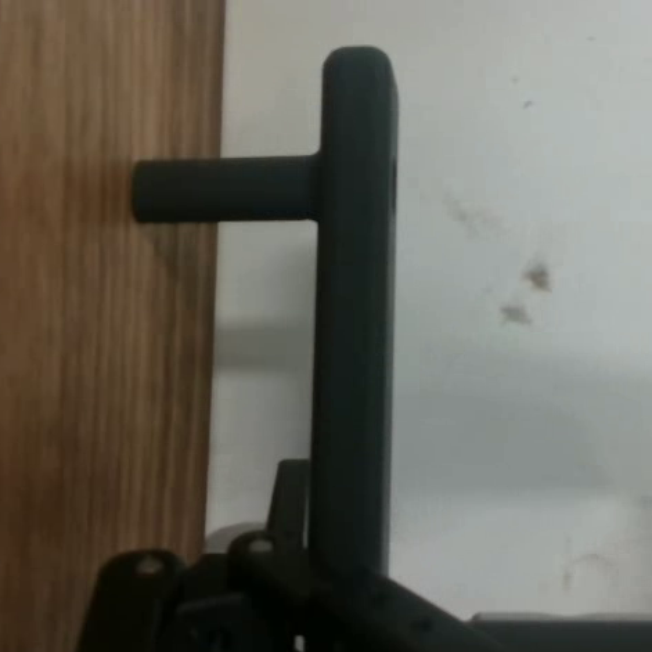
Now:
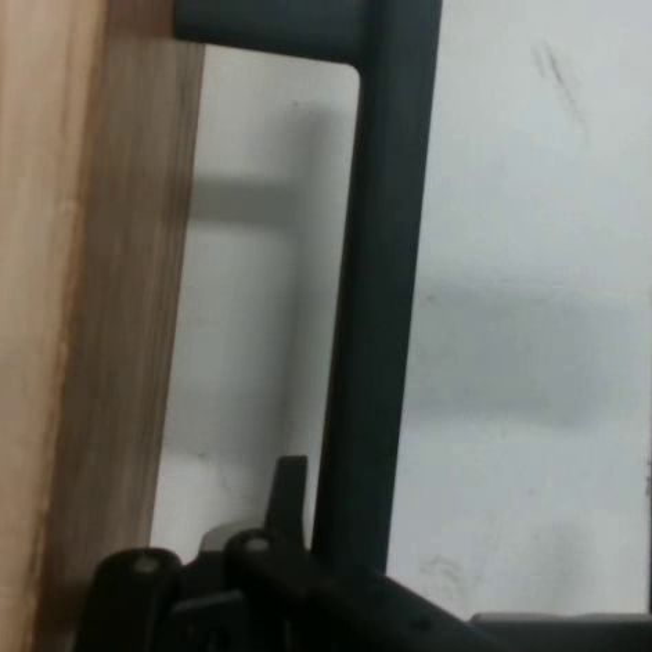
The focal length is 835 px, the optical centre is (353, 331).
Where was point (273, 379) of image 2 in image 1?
out of view
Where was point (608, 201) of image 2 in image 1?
out of view
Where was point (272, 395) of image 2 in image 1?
out of view
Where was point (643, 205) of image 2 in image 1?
out of view
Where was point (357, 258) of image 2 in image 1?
moved
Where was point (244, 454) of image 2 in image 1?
out of view
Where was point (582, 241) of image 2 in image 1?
out of view
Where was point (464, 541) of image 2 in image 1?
out of view
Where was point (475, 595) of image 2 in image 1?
out of view
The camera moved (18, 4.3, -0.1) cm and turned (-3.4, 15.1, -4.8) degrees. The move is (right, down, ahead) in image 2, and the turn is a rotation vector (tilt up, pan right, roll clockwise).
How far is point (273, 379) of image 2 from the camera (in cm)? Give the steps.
In image 1: out of view, so can't triangulate
Depth ~ 24.6 cm
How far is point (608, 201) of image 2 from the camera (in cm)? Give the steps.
In image 1: out of view, so can't triangulate
Depth ~ 25.6 cm
